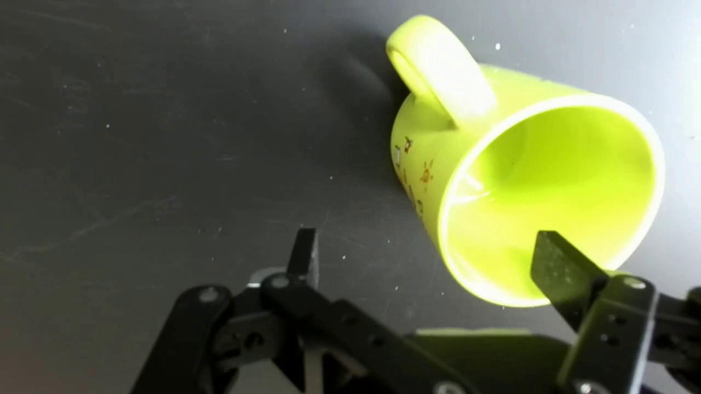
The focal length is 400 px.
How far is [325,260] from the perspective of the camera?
0.850 ft

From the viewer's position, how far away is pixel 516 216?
208mm

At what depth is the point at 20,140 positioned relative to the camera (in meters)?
0.209

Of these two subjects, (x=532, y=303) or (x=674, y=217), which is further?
(x=674, y=217)

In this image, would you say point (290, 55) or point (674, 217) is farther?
point (674, 217)

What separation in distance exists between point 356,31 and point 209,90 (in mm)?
81

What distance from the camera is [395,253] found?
0.862ft

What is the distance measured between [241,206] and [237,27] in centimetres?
9.8

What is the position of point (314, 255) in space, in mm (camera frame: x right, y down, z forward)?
(-13, 19, 137)

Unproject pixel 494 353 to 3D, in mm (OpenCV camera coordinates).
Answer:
(31, 34, 89)

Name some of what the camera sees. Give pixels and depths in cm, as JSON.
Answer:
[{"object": "cup", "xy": [426, 136], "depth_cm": 16.8}]

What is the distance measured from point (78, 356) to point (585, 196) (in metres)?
0.322

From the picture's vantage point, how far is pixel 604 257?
16.0 centimetres

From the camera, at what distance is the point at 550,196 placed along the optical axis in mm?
196

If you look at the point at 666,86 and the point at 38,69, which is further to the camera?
the point at 666,86

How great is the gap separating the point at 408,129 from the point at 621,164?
0.288ft

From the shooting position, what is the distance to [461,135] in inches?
5.61

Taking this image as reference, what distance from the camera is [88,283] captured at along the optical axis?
0.250 meters
